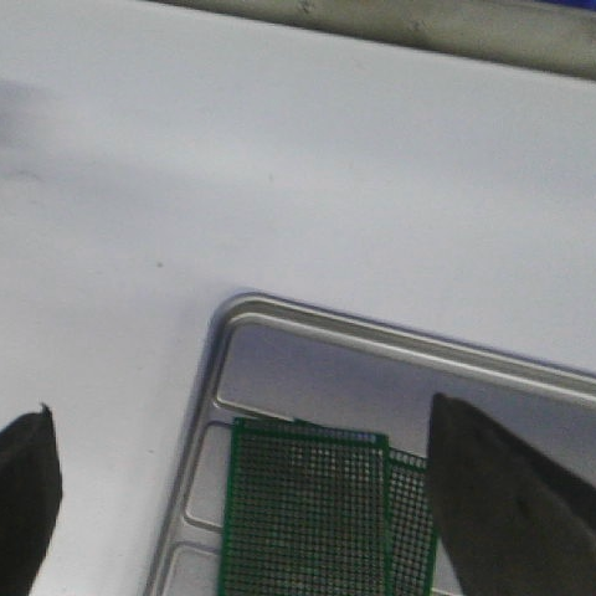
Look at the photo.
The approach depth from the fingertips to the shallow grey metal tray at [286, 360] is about 12.9 centimetres.
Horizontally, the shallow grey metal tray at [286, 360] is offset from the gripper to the right.
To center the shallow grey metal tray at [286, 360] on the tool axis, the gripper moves 1.9 centimetres right and 4.8 centimetres down.
